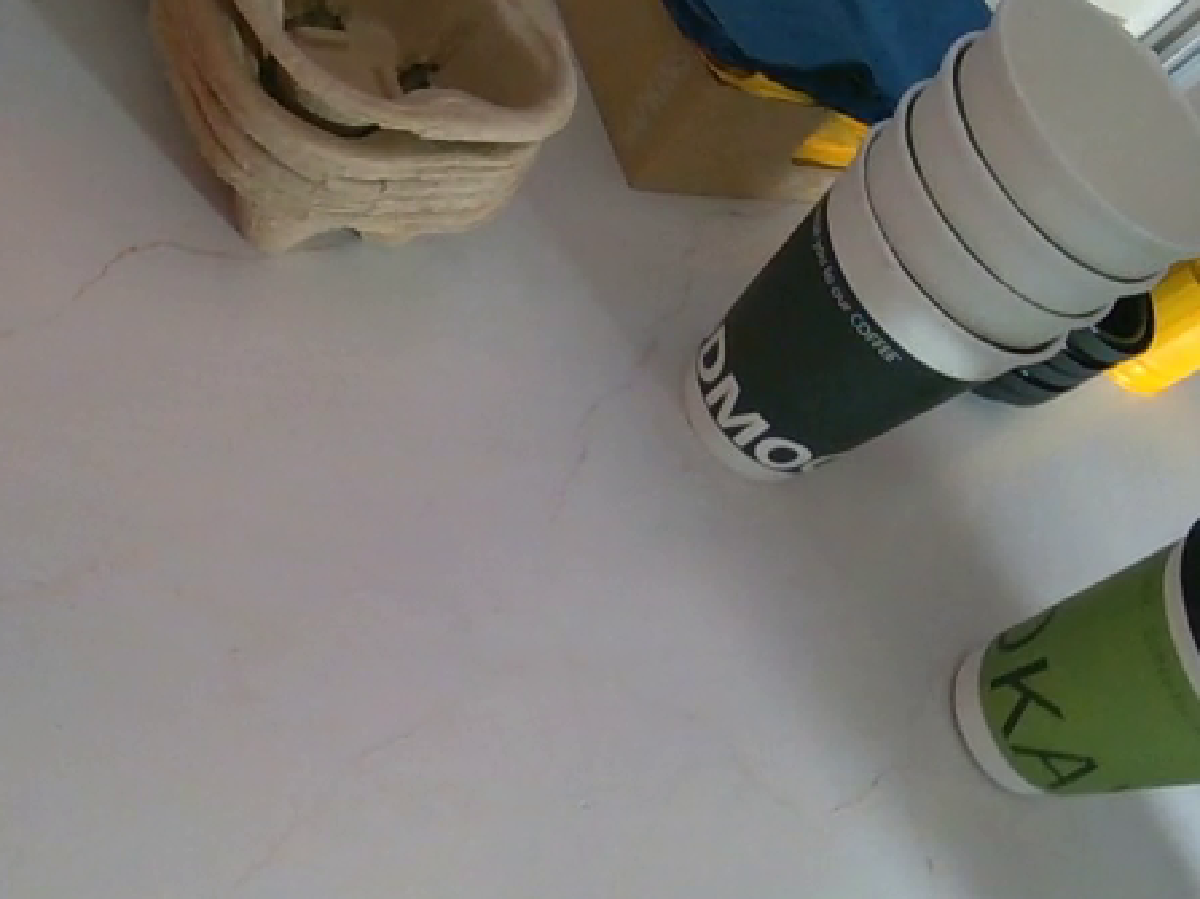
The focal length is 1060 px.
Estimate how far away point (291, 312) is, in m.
0.332
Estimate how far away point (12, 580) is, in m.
0.266
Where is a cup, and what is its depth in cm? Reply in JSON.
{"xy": [1131, 688], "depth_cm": 32.7}
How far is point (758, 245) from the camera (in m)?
0.451
